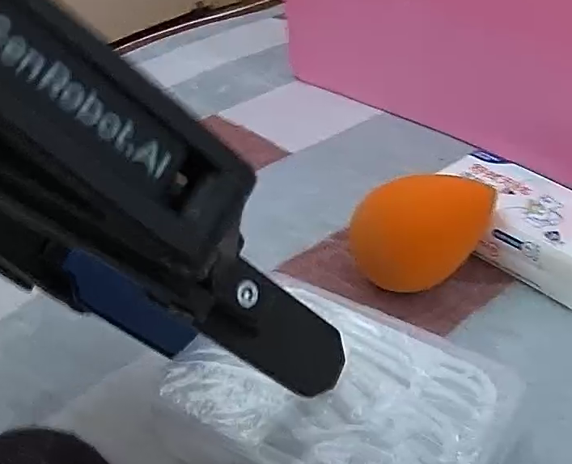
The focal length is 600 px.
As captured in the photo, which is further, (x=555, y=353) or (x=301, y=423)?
(x=555, y=353)

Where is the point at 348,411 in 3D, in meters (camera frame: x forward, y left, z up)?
(0.132, -0.014, -0.041)

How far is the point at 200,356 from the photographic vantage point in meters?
0.163

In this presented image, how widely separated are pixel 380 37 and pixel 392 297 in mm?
155

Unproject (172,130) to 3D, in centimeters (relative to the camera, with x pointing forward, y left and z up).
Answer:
(8.1, 1.5, 1.4)

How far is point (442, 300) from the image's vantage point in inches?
8.35

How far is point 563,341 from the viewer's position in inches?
7.52

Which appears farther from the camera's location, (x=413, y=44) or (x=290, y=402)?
(x=413, y=44)

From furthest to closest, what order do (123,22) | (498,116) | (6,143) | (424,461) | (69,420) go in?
(123,22) > (498,116) > (69,420) > (424,461) > (6,143)

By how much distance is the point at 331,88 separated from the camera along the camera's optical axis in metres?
0.354

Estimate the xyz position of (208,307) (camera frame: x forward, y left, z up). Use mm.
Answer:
(104, 14, -13)

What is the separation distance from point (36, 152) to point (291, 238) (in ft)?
0.595

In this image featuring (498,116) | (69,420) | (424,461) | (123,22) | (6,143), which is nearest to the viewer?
(6,143)

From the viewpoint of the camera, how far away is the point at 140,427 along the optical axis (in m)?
0.182

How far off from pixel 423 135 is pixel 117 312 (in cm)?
19.5

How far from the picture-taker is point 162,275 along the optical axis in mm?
95

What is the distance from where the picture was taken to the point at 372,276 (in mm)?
207

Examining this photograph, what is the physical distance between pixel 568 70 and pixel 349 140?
0.118 metres

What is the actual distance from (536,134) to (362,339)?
165mm

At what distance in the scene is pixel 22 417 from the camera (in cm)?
19.0

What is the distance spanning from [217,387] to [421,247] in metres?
0.085

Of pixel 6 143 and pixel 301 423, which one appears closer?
pixel 6 143

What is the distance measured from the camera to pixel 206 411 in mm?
139
